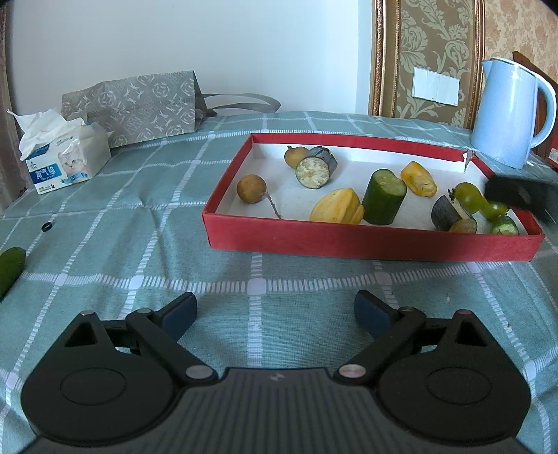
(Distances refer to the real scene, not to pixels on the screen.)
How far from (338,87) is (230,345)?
0.743 metres

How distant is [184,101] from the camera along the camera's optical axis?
402 millimetres

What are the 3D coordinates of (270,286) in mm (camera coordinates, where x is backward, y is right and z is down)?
(-172, -5, 35)

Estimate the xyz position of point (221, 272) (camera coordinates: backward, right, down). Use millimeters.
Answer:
(-182, -39, 28)

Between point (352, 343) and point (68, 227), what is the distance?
0.301 meters

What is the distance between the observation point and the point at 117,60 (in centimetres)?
54.5

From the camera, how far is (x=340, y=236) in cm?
17.2

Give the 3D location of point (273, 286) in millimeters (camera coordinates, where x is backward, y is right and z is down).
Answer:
(-172, -2, 35)

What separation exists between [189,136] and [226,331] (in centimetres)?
37.6

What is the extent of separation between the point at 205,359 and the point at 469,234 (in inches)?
7.67

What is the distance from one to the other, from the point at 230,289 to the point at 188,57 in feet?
2.307

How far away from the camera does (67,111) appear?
342 millimetres

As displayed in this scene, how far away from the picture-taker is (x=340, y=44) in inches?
22.84

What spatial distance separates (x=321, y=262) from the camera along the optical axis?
0.616 ft

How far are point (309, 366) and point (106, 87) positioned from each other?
0.525 meters

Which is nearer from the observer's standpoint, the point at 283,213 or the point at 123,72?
the point at 283,213

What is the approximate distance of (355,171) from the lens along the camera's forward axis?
29.5 centimetres

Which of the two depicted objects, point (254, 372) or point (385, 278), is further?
point (385, 278)

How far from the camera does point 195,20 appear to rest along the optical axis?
51.5cm

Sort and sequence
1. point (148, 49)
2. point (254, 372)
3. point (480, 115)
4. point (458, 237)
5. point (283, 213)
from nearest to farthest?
point (254, 372) → point (458, 237) → point (283, 213) → point (480, 115) → point (148, 49)

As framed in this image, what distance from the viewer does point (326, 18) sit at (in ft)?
1.744

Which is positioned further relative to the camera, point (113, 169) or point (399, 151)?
point (113, 169)

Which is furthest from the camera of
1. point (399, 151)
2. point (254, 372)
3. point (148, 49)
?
point (148, 49)
